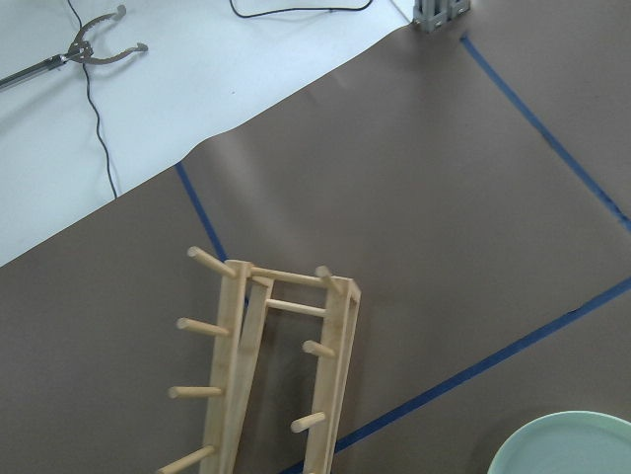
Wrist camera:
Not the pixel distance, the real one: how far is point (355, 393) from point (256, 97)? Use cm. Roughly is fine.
47 cm
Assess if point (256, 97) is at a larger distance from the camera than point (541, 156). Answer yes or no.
yes
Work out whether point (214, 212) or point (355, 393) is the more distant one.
point (214, 212)
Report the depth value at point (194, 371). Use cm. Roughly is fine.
52 cm
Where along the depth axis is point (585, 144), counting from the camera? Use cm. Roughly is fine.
50 cm
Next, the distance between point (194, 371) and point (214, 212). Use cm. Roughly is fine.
19 cm
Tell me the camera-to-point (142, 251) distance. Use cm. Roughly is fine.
57 cm
